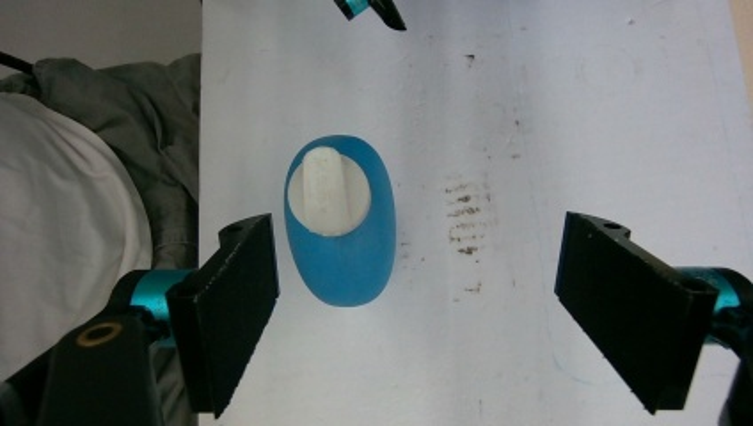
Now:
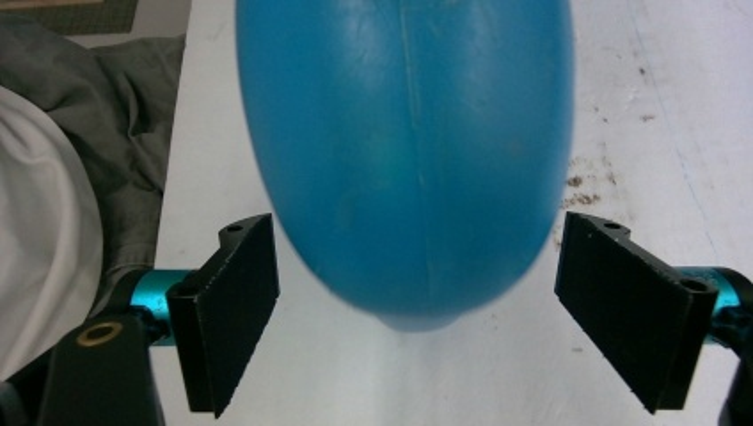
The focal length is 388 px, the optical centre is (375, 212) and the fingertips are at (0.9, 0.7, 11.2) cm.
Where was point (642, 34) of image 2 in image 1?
[521, 94]
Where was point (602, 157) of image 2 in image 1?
[484, 182]
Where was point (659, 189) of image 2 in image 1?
[515, 204]
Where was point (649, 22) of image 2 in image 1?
[526, 85]
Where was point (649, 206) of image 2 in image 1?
[507, 215]
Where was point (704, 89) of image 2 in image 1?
[552, 138]
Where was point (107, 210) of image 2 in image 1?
[147, 203]
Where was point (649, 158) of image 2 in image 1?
[512, 184]
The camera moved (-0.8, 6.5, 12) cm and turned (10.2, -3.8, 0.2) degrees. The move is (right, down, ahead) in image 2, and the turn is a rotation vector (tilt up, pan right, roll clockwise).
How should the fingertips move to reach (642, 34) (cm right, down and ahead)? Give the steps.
Match in image 1: (521, 94)
Lens distortion: small
With the camera's turn undone = (521, 94) rotated by (-10.2, 3.8, -0.2) degrees = (545, 164)
Disparity in y = 164 - 34 = 130 px
Pixels from centre = 164 - 212 = -48 px
Depth = (focal length * move down - pixels from centre * move ahead) / disparity = (388 * 6.5 - (-48) * 12) / 130 = (2522 - (-576)) / 130 = 3098 / 130 = 23.8 cm
Right of the camera ≈ 16.5 cm
Down from the camera ≈ -11.1 cm
From the fingertips = (right, down, depth) - fingertips = (16.5, -11.1, 23.8) - (0.9, 0.7, 11.2) = (15.6, -11.8, 12.6) cm
Is that point where the fingertips would close? no
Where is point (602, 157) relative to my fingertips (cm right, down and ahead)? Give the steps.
Match in image 1: (484, 182)
Lens distortion: small
With the camera's turn undone = (484, 182) rotated by (-10.2, 3.8, -0.2) degrees = (513, 251)
Disparity in y = 251 - 157 = 94 px
Pixels from centre = 251 - 212 = 39 px
Depth = (focal length * move down - pixels from centre * move ahead) / disparity = (388 * 6.5 - 39 * 12) / 94 = (2522 - 468) / 94 = 2054 / 94 = 21.9 cm
Right of the camera = (x - centre x) * depth / focal length = (602 - 375) * 21.9 / 388 = 12.8 cm
Down from the camera = (y - centre y) * depth / focal length = (157 - 212) * 21.9 / 388 = -3.1 cm
From the fingertips = (right, down, depth) - fingertips = (12.8, -3.1, 21.9) - (0.9, 0.7, 11.2) = (11.9, -3.8, 10.7) cm
Is that point where the fingertips would close? no
